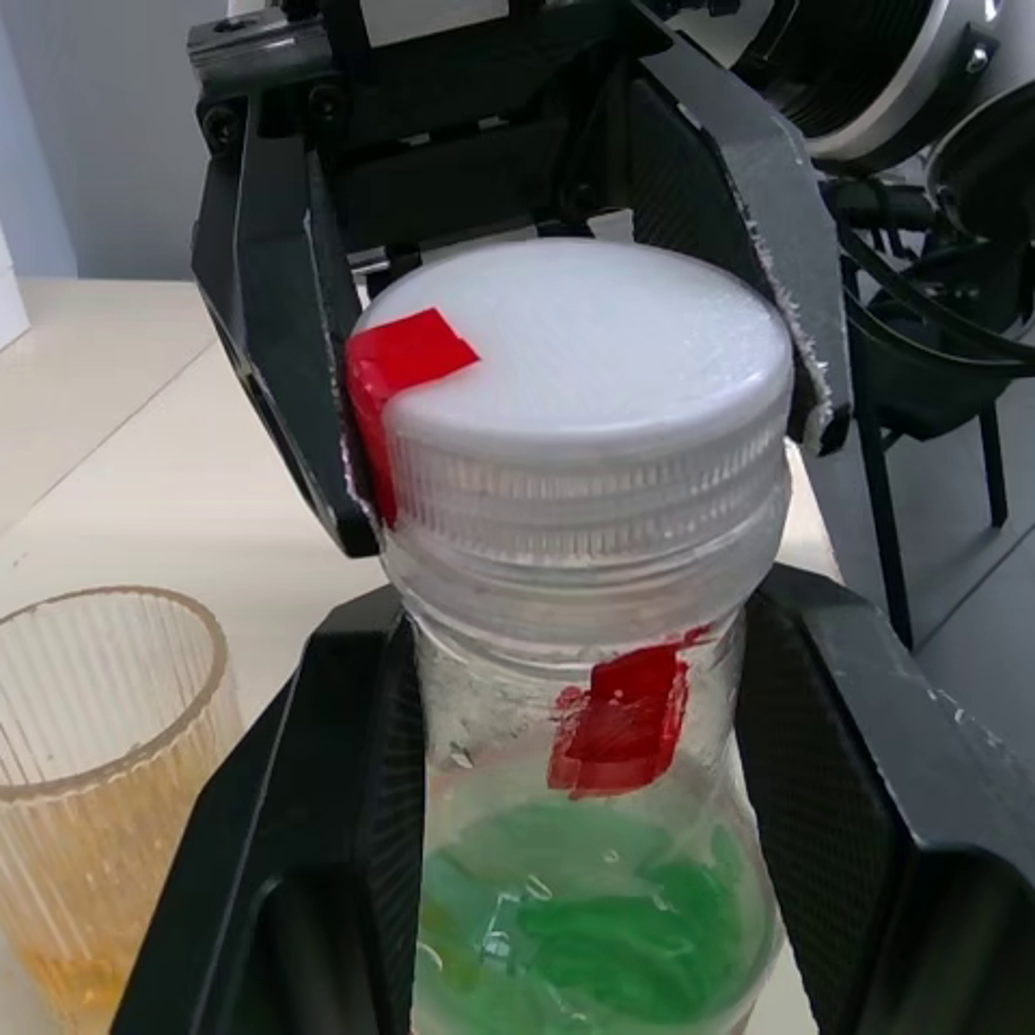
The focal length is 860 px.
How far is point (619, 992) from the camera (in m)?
0.09
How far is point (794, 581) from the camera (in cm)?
7.2
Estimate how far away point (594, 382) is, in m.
0.06
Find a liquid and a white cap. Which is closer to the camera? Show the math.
Liquid: at (570, 917), depth ≈ 9.2 cm
White cap: at (589, 479), depth ≈ 6.1 cm
Compare the depths: 6.1 < 9.2
Answer: white cap
